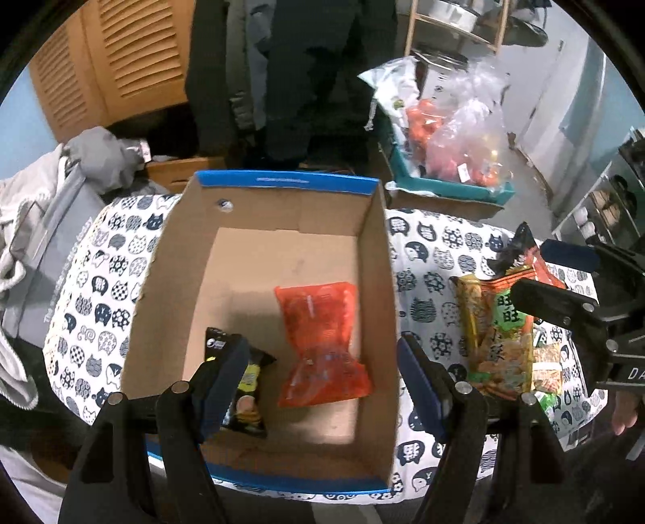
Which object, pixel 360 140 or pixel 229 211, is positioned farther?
pixel 360 140

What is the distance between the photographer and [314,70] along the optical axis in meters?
0.351

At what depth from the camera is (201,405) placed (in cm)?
6.5

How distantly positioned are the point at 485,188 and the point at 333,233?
0.420 m

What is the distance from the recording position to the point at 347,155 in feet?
2.393

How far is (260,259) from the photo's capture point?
334 mm

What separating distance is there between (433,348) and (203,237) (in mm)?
332

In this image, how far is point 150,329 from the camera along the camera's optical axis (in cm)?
19.2

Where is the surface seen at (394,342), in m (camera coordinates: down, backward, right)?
(0.056, -0.185, 0.059)

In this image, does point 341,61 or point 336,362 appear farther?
point 341,61

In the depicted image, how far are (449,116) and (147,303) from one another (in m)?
0.578

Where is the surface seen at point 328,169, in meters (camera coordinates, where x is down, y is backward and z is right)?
(-0.342, -0.775, 0.024)

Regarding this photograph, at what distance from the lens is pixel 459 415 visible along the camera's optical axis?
0.197 ft

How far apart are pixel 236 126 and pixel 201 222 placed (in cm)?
33.5

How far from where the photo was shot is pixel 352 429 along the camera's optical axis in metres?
0.238

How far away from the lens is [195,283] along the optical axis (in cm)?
29.4

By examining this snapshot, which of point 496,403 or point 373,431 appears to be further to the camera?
point 373,431

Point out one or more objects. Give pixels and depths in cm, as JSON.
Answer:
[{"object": "cat-print cloth", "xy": [435, 250], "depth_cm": 35.0}, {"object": "teal tray", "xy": [452, 190], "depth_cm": 47.9}, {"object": "black snack packet", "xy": [246, 387], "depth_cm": 22.6}, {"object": "orange-red packet", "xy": [323, 343], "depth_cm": 24.1}]
